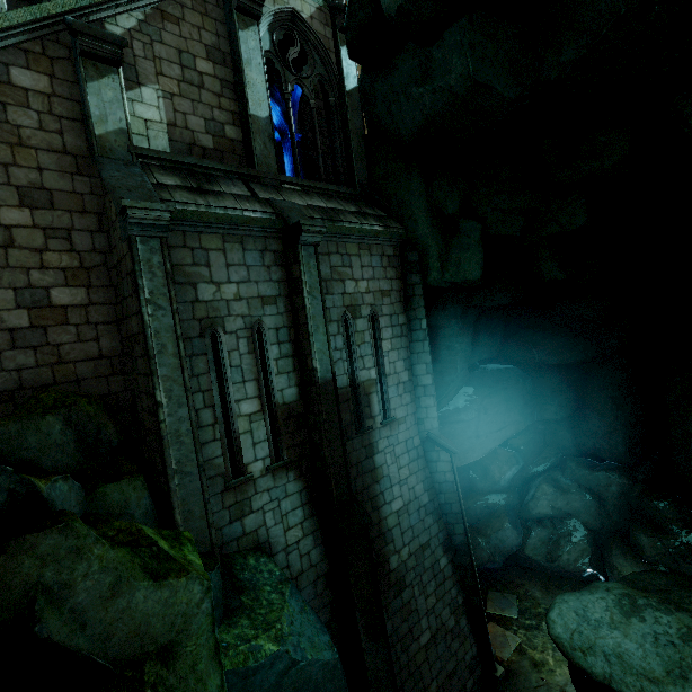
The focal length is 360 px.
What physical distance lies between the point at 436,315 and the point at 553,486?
993 cm

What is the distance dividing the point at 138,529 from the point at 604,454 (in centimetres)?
1722

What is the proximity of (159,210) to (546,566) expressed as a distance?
1863cm

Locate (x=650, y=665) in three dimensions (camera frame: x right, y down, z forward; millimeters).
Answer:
(5109, 5353, 6009)

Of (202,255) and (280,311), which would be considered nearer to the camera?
(202,255)

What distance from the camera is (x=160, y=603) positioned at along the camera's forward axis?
376cm

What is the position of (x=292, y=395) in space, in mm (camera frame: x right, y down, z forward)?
(-1187, 1088, 8001)

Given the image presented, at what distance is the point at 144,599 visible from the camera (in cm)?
368

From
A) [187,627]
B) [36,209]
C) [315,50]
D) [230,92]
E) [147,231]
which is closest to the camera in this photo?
[187,627]

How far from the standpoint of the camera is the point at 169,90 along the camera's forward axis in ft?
24.8

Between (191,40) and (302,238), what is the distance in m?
5.08

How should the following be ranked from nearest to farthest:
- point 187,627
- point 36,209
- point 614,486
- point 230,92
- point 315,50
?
point 187,627
point 36,209
point 230,92
point 315,50
point 614,486

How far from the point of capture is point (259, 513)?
7.37 m

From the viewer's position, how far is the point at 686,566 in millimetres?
12583

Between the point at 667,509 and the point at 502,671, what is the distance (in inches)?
329

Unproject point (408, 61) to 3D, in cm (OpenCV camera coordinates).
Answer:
(135, -614, 782)

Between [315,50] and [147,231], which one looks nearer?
[147,231]

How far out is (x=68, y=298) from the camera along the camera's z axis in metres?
6.31

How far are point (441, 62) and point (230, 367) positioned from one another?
707 centimetres

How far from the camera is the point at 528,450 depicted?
16469 millimetres

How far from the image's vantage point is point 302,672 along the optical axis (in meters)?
5.48

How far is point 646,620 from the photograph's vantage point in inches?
259
